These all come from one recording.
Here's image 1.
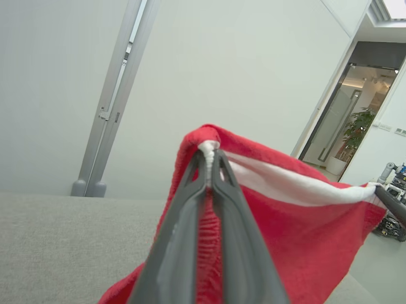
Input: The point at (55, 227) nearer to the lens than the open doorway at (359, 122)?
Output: yes
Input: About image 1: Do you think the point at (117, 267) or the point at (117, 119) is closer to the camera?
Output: point at (117, 267)
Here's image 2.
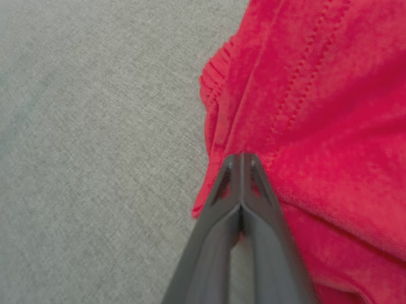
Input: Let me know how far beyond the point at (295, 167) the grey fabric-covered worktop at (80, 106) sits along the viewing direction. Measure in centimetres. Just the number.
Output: 7.9
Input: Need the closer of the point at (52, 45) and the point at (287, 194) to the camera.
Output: point at (287, 194)
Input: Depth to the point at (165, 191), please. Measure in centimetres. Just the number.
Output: 12.8
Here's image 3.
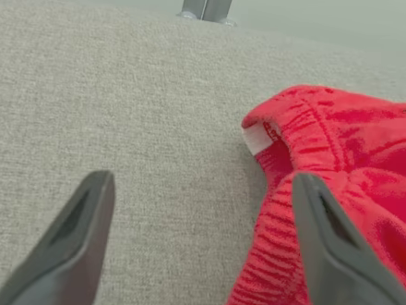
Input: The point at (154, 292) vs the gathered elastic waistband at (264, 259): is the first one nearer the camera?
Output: no
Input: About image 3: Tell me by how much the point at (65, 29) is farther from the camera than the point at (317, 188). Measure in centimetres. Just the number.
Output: 21.0
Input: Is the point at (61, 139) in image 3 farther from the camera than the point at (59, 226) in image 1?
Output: no
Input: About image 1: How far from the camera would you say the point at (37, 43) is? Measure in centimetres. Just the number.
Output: 49.7
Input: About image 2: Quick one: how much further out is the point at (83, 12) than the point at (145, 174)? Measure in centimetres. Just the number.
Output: 9.1
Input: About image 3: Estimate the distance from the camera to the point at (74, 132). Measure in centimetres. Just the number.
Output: 22.7
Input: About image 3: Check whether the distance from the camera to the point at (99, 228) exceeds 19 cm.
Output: no
